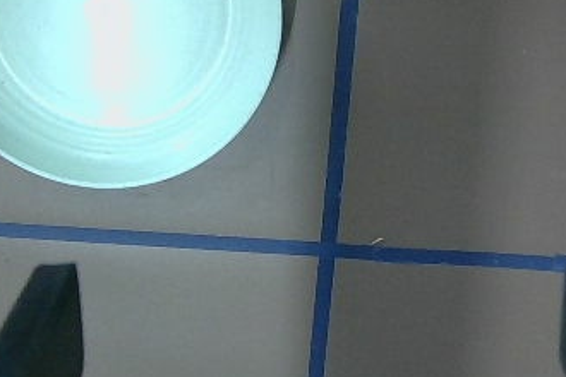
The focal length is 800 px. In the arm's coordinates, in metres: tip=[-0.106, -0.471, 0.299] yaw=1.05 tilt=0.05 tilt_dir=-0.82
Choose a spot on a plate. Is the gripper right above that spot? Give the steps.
Plate: pixel (98, 9)
Spot straight below the gripper: (303, 15)
Offset right in the image ≈ -0.114 m
Offset up in the image ≈ 0.005 m
Image right, in the arm's axes = (cos(yaw), sin(yaw)) = (cos(1.05), sin(1.05)) = (0.498, 0.867)
Image up, in the arm's axes = (-sin(yaw), cos(yaw)) = (-0.867, 0.498)
Move = offset right * image right + offset up * image up = -0.114 * (0.498, 0.867) + 0.005 * (-0.867, 0.498) = (-0.061, -0.096) m
Goal = tip + move = (-0.106, -0.471) + (-0.061, -0.096) = (-0.167, -0.567) m
Length of the move = sqrt((-0.061)^2 + (-0.096)^2) = 0.114 m
Lined up (within 0.02 m)? 0.114 >= 0.02, so no
